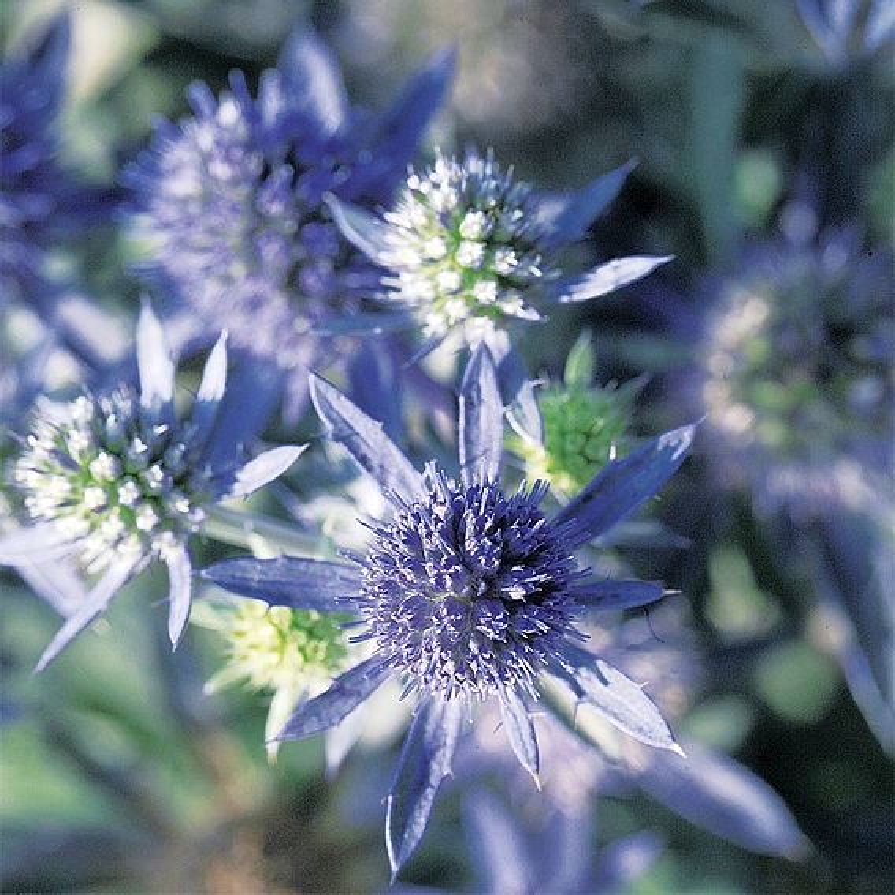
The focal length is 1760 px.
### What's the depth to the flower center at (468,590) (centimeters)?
about 11.6 cm

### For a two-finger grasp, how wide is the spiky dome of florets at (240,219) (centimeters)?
about 1.6 cm

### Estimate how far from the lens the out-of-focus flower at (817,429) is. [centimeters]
about 15.6 cm

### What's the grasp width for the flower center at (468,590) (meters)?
about 0.014 m

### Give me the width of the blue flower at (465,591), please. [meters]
about 0.034 m

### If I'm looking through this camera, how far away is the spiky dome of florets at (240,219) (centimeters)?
about 14.2 cm

